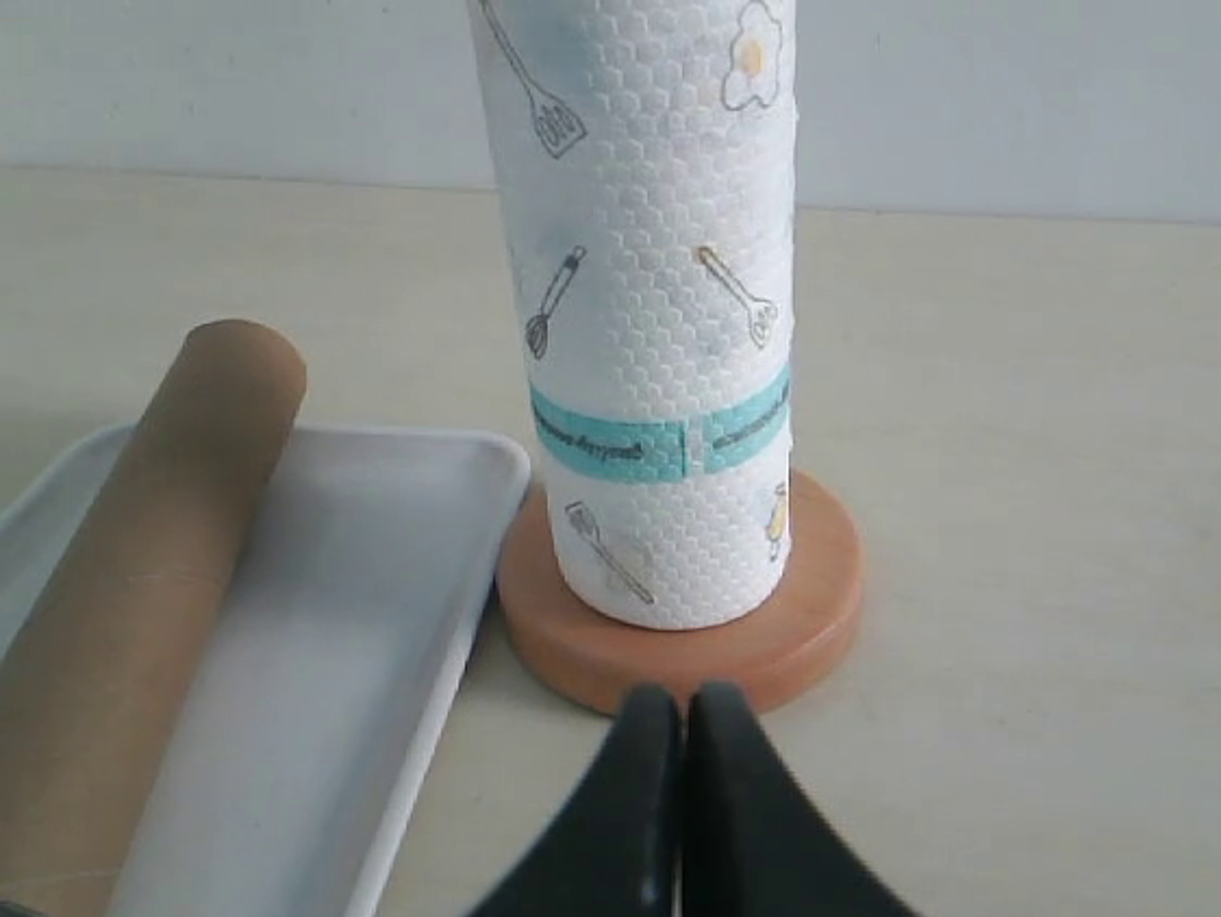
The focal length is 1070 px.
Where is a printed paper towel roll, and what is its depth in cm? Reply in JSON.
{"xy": [655, 303], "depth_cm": 25.2}
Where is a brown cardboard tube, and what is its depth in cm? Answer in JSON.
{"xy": [120, 598], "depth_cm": 31.4}
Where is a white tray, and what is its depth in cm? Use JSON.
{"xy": [350, 698], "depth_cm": 34.5}
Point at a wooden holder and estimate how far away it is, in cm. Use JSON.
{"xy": [678, 642], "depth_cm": 33.5}
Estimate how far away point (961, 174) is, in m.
0.633
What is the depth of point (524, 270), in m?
0.261
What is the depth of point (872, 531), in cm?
40.9
